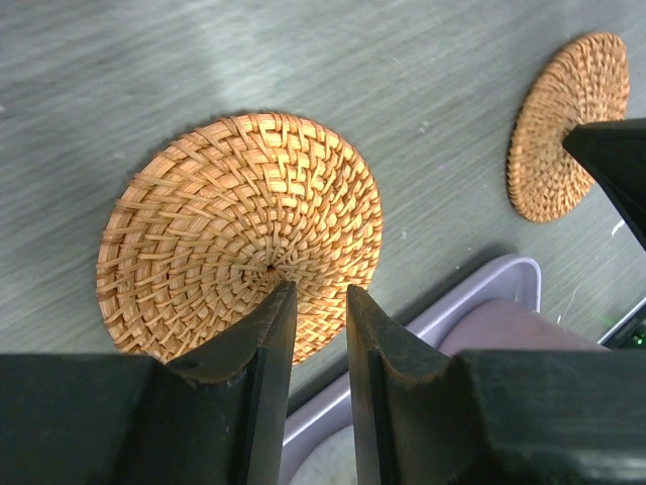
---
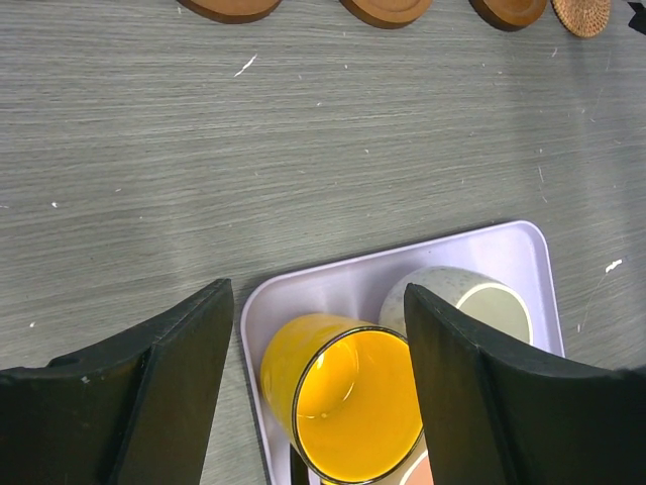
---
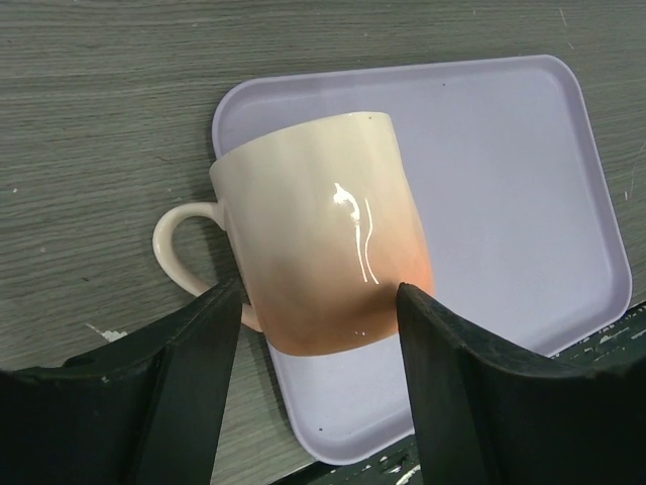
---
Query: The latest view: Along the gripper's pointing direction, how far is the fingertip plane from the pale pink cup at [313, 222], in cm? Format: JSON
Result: {"estimate_cm": 1.3}
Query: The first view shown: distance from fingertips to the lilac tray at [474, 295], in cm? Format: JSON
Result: {"estimate_cm": 11.6}
